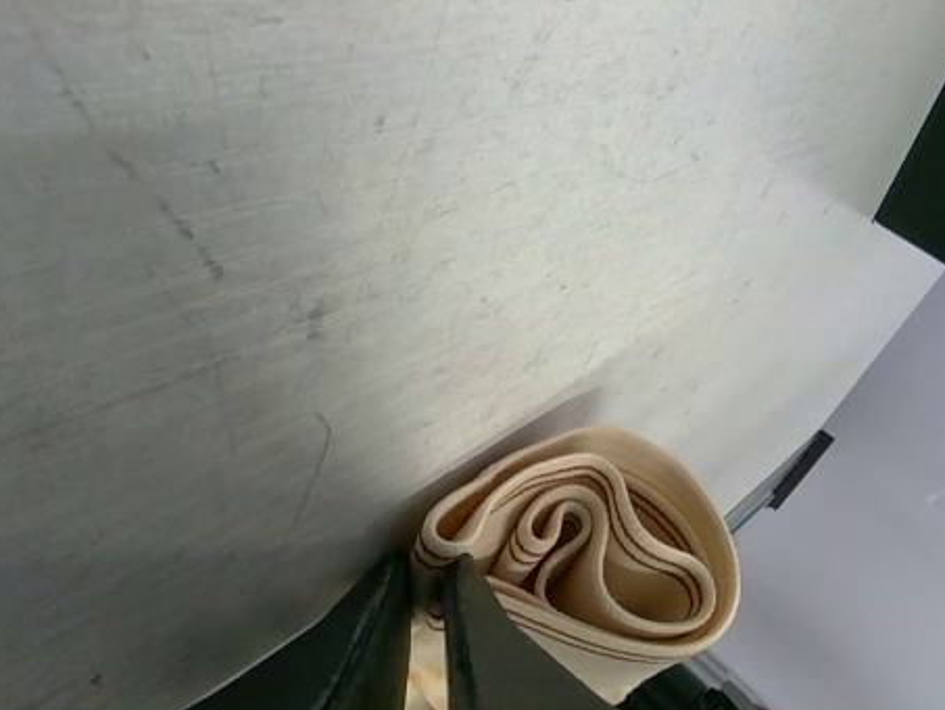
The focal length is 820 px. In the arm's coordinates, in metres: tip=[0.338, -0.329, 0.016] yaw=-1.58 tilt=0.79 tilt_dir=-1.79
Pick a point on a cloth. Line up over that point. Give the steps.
Cloth: at (603, 546)
Going straight down, the gripper lands at: (425, 565)
Error right in the picture: about 0.028 m
Error up in the picture: about -0.004 m
Picture right, in the arm's axes = (cos(yaw), sin(yaw)) = (cos(-1.58), sin(-1.58)) = (-0.009, -1.000)
Picture up, in the arm's axes = (-sin(yaw), cos(yaw)) = (1.000, -0.009)
Move = error right * picture right + error up * picture up = 0.028 * (-0.009, -1.000) + (-0.004) * (1.000, -0.009) = (-0.004, -0.028) m
Goal = tip + move = (0.338, -0.329) + (-0.004, -0.028) = (0.334, -0.357) m
Distance to move = sqrt((-0.004)^2 + (-0.028)^2) = 0.028 m
Lined up to begin with (within 0.02 m)? 0.028 >= 0.02, so no
